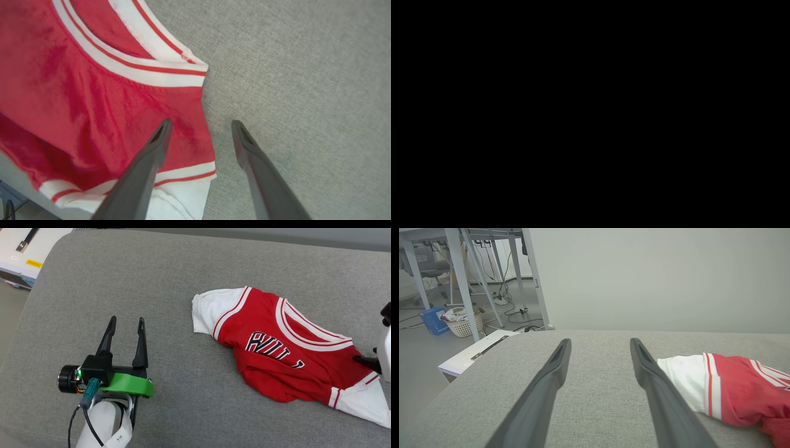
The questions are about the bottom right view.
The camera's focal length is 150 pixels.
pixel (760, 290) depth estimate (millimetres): 485
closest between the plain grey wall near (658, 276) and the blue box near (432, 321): plain grey wall
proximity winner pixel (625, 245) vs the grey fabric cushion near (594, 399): grey fabric cushion near (594, 399)
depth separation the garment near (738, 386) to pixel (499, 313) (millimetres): 1030
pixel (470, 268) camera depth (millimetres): 2340
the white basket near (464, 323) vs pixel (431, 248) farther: pixel (431, 248)
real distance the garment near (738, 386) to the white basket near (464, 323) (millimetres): 1461
